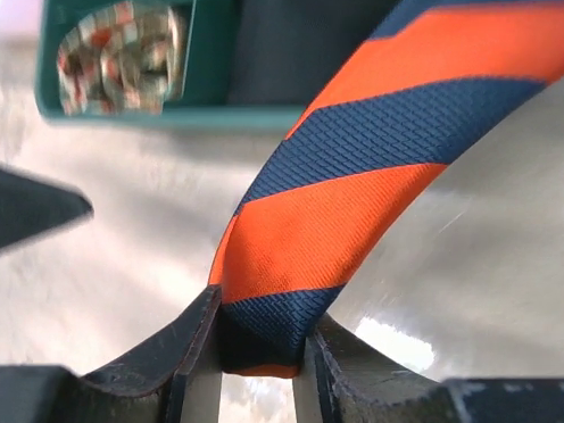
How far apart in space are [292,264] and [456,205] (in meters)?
0.119

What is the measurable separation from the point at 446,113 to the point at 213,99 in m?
0.145

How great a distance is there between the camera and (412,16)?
0.099m

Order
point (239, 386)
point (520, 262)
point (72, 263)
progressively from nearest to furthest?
point (520, 262) < point (239, 386) < point (72, 263)

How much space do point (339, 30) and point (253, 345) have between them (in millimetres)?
125

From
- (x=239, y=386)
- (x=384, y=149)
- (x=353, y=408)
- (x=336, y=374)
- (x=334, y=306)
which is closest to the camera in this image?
(x=353, y=408)

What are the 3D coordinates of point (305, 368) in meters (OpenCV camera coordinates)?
(0.005, 0.036, 0.100)

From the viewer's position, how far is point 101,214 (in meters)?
0.362

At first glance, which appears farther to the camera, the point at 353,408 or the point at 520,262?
the point at 520,262

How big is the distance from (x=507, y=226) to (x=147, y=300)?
0.240 m

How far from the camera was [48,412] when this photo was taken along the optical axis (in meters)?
0.032

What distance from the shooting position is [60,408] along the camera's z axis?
0.112 ft

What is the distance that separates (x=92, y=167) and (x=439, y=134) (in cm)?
34.1

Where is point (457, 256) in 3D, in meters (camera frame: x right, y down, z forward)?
(0.076, 0.020, 0.196)

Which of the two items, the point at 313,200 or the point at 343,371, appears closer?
the point at 343,371

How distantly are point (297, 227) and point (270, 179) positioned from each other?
14 mm

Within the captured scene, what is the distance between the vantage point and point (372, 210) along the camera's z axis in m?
0.099

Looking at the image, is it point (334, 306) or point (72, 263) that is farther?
point (72, 263)

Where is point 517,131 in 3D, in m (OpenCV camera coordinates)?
(0.095, -0.032, 0.187)

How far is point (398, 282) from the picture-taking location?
0.211 m

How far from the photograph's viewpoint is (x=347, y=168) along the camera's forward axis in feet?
0.329

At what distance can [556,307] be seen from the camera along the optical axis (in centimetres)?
17.3

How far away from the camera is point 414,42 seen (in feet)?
0.319
